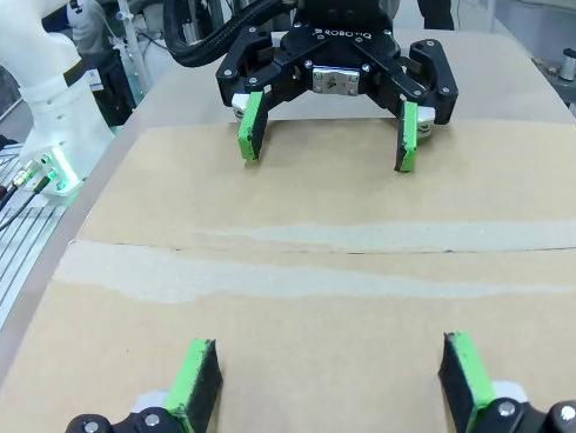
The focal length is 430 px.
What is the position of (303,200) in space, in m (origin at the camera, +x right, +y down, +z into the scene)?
(0.008, -0.008, 0.216)

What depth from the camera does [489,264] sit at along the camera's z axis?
0.170 meters

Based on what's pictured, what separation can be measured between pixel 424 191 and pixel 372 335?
128 mm

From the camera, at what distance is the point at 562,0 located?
3.628 feet

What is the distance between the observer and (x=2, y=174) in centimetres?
88.9

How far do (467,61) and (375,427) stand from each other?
1.726 feet

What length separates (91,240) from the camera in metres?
0.220

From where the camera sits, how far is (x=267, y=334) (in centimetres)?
16.0

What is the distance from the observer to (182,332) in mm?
163

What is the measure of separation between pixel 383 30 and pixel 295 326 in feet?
0.723

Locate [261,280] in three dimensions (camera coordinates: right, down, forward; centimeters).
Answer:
(-1.1, 2.7, 18.0)

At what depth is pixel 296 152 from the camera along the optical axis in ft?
0.971

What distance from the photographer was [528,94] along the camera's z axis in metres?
0.431

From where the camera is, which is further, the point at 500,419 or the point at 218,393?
the point at 218,393

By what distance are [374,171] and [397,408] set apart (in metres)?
0.170

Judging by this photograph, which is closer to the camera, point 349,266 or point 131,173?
point 349,266

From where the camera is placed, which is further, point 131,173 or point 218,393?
point 131,173

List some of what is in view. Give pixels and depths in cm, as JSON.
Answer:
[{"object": "cardboard", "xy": [345, 277], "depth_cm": 17.5}]
